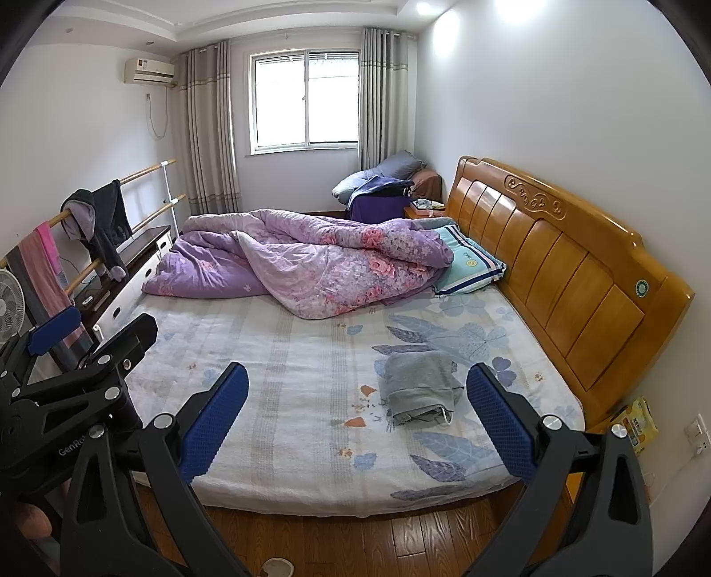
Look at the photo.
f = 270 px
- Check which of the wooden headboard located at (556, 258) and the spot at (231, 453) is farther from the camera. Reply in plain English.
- The wooden headboard located at (556, 258) is the farther one.
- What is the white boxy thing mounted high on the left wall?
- An air conditioner
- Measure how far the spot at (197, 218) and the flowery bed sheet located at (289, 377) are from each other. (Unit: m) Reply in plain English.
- ~1.46 m
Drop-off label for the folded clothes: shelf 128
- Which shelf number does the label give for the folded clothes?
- The label says the folded clothes go on shelf 128.
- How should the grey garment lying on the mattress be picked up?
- Pinch a raised fold of the fabric and lift it gently straight up.
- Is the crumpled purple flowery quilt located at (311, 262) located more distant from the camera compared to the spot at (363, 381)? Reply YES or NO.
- YES
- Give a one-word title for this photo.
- Bedroom
